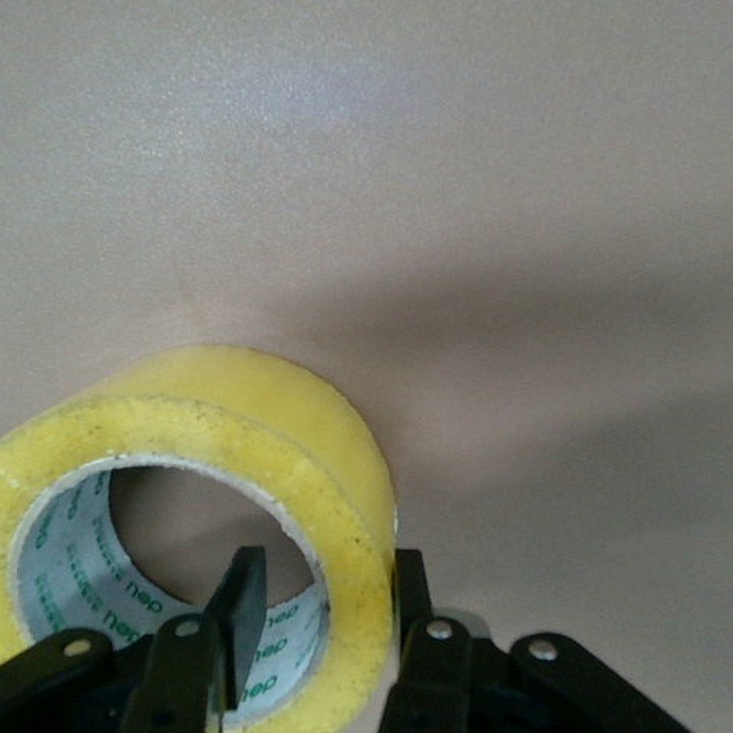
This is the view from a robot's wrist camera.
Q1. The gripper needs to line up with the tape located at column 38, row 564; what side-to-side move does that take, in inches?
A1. 2.9 inches to the left.

